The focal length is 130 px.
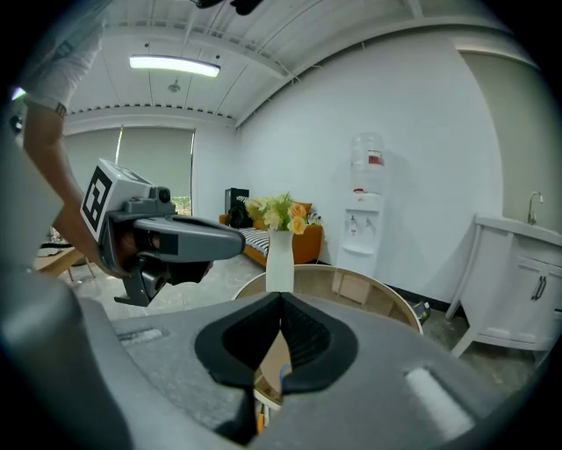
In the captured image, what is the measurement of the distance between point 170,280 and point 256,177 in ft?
8.383

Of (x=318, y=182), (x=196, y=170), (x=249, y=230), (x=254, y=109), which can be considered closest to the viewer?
(x=318, y=182)

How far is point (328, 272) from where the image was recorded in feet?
2.100

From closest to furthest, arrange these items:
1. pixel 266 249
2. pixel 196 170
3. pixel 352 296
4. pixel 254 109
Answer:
pixel 352 296 < pixel 266 249 < pixel 254 109 < pixel 196 170

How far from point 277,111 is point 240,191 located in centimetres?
168.9

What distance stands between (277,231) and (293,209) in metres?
0.086

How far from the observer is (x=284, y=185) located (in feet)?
6.290

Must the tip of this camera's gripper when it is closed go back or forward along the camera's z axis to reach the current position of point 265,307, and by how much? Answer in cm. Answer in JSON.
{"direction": "back", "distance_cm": 2.4}

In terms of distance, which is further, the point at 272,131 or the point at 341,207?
the point at 272,131

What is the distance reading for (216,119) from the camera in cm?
243.3

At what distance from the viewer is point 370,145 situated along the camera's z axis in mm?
786

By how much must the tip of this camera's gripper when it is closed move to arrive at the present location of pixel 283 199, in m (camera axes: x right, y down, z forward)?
(0.010, -0.120, 0.238)

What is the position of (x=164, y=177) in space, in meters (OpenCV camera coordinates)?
(-2.537, -1.025, 2.213)

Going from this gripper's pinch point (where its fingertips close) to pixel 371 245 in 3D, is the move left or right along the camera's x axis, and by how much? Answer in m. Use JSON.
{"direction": "right", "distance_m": 0.644}

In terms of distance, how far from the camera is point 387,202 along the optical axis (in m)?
0.949

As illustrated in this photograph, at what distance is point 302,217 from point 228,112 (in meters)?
3.595

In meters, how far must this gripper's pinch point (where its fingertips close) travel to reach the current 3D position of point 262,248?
1.117

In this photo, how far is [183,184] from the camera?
251.1 centimetres

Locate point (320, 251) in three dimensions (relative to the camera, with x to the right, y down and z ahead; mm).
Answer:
(458, 319, 1545)

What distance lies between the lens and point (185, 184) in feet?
8.318

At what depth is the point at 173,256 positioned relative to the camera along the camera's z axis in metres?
0.098

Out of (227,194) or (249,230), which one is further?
(227,194)

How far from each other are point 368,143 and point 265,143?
1.880 metres

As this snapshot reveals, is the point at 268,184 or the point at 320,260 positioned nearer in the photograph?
the point at 320,260

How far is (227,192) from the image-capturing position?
8.761 ft

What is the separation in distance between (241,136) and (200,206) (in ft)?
6.525

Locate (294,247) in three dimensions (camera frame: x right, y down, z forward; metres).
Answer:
(0.121, 0.213, 1.264)
